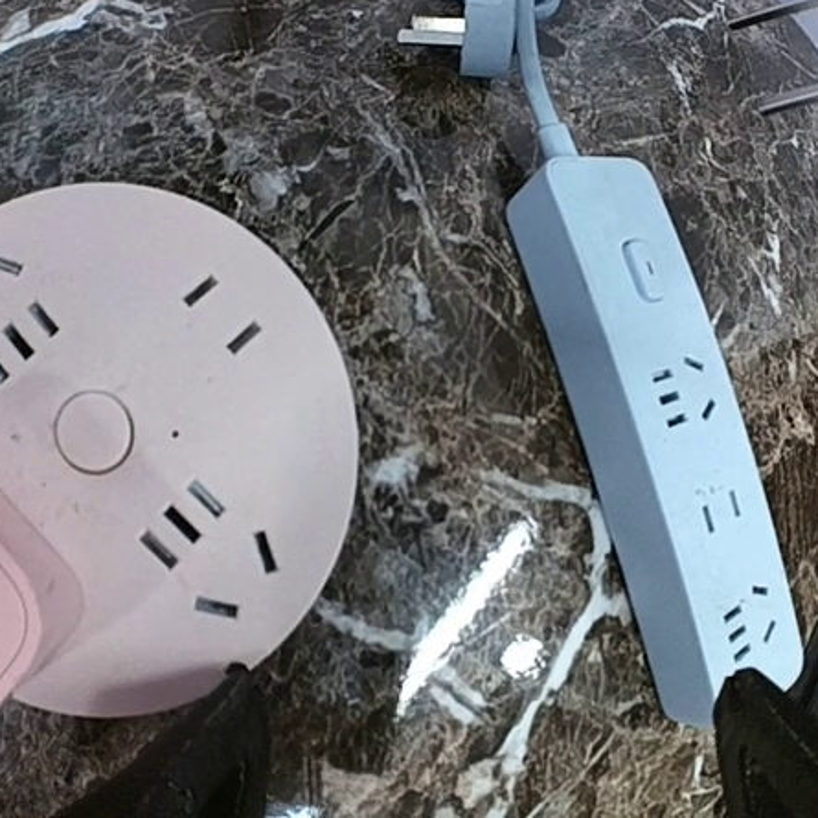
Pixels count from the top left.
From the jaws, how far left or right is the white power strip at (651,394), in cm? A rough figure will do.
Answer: 4 to the right
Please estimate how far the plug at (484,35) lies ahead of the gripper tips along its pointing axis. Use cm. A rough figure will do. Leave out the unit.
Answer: 14
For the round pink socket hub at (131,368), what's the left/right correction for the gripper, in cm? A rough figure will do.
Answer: 7 to the left
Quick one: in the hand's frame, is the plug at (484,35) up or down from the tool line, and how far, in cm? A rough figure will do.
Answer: 11 up
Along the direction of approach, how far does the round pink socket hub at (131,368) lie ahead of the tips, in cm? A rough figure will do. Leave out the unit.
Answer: 3
